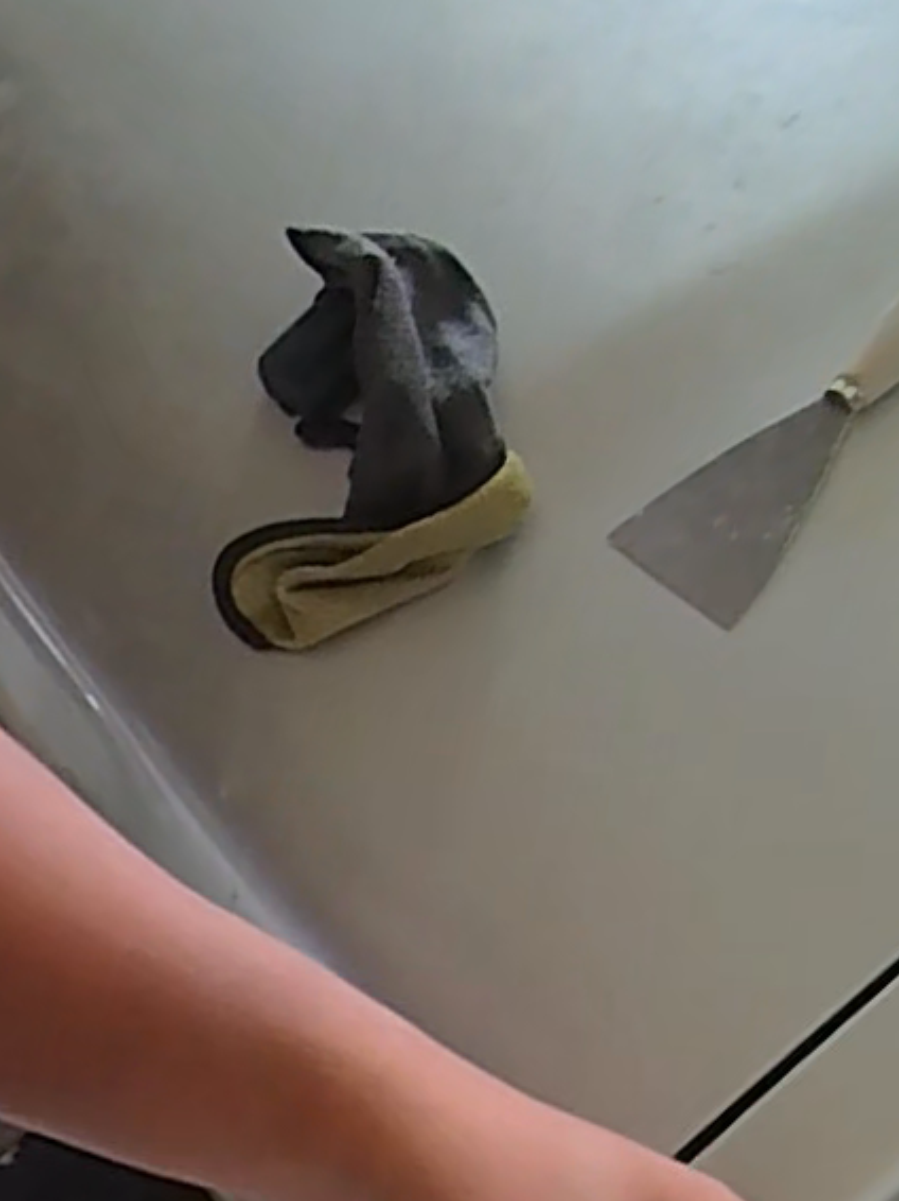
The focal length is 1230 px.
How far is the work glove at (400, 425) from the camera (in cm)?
57.7
